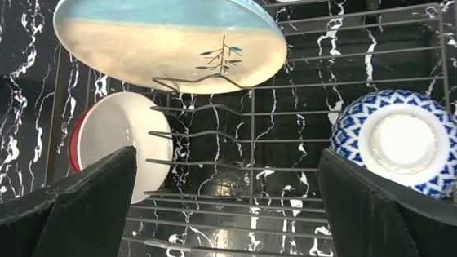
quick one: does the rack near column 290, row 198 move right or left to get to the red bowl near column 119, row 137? Left.
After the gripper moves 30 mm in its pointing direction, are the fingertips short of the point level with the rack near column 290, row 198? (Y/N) Y.
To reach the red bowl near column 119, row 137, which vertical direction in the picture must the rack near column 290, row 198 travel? Up.
